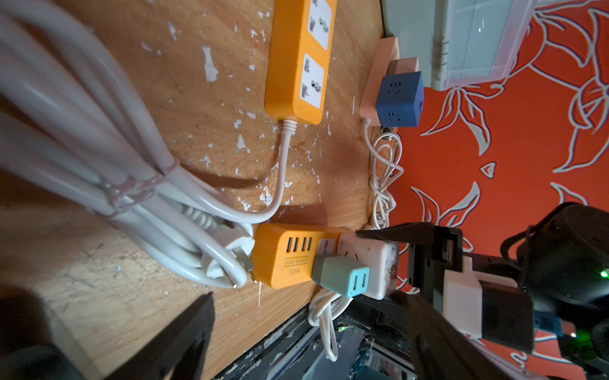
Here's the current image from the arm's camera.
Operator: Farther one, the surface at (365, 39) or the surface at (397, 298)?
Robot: The surface at (365, 39)
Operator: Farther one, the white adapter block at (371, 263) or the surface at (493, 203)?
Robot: The surface at (493, 203)
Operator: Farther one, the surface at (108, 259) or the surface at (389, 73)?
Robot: The surface at (389, 73)
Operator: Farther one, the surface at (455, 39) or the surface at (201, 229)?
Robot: The surface at (455, 39)
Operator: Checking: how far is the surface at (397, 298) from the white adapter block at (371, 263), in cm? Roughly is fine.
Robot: 6cm
